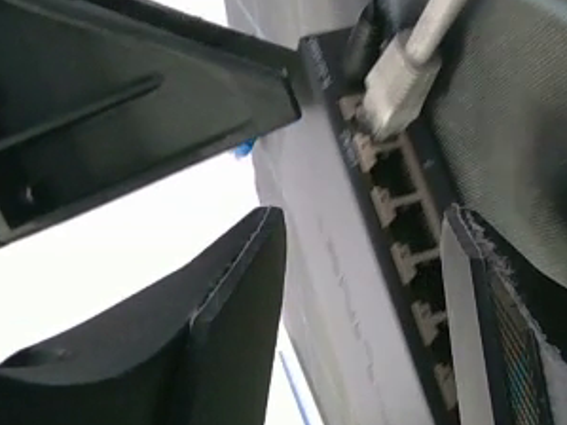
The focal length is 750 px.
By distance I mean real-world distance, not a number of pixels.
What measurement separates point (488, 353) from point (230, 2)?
16.42 inches

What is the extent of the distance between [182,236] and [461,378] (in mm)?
558

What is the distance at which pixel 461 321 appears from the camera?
0.409ft

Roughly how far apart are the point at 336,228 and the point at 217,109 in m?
0.05

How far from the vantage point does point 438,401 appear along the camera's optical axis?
166 mm

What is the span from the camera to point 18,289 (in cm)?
66.7

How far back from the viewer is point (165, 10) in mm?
231

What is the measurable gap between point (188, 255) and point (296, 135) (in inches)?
18.67

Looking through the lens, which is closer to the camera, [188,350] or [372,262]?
[188,350]

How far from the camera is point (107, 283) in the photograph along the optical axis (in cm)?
68.5

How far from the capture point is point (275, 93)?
0.19 metres

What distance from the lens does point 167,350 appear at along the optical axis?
79 mm

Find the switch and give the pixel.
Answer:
(370,410)

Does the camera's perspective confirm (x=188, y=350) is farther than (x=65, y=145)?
No

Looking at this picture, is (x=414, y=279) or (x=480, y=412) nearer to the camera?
(x=480, y=412)

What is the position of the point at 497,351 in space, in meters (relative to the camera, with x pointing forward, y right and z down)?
(0.092, 0.027, 0.017)

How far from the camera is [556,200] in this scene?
0.13m

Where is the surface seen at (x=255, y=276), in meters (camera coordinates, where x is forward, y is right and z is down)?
(0.114, -0.004, 0.009)
